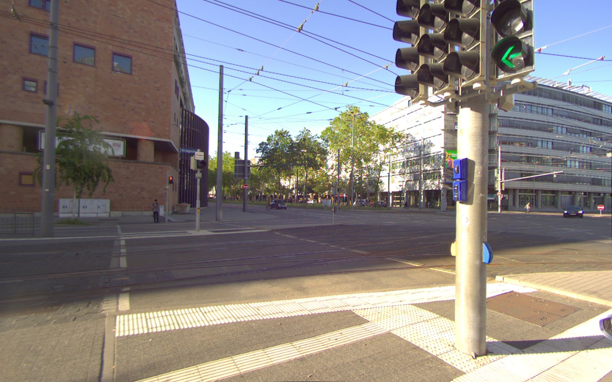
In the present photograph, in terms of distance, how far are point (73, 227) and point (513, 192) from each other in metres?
69.4

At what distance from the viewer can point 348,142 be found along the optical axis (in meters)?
61.7

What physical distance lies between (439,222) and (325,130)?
152 feet

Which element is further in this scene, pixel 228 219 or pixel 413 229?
pixel 228 219

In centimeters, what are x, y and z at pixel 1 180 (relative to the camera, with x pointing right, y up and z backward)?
(-2151, 83, -2198)

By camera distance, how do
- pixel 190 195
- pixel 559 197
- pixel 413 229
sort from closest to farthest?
pixel 413 229, pixel 190 195, pixel 559 197

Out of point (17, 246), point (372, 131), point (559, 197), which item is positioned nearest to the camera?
point (17, 246)

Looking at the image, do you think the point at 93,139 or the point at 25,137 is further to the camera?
the point at 25,137

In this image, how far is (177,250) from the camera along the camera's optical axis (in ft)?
28.1

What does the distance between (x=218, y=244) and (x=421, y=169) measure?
6253 cm

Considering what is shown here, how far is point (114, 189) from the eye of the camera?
25.8m

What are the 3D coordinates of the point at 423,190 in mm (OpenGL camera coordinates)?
(24112, 579, -65921)

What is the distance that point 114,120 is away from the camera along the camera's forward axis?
2585 centimetres

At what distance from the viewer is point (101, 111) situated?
25304 mm

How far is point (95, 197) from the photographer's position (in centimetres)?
2483

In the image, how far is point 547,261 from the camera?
7682 mm

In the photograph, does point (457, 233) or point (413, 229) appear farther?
point (413, 229)

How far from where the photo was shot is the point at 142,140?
27.2 meters

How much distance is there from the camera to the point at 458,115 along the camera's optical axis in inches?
121

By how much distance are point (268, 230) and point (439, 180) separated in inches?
2077

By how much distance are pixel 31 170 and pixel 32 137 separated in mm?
7154

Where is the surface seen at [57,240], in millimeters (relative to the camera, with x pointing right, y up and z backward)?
(-7942, -1436, -9949)

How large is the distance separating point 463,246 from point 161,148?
34.9 meters
